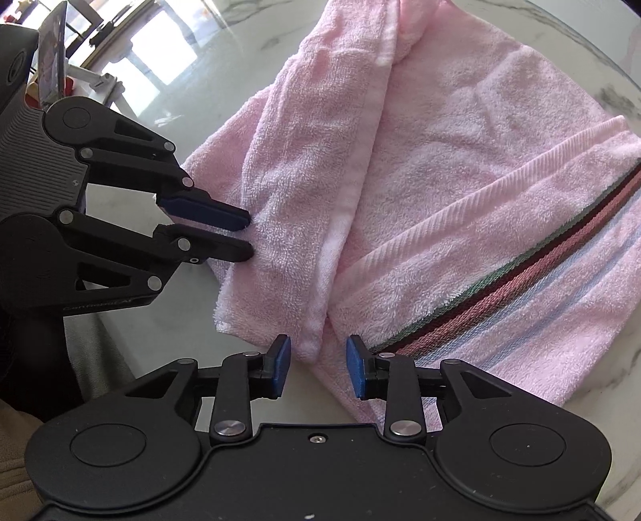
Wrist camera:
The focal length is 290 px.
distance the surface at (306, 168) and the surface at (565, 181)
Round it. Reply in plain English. Looks like 18 centimeters.
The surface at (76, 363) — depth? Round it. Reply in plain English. About 26 centimeters from the camera.
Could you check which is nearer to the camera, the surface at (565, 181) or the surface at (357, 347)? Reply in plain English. The closer one is the surface at (357, 347).
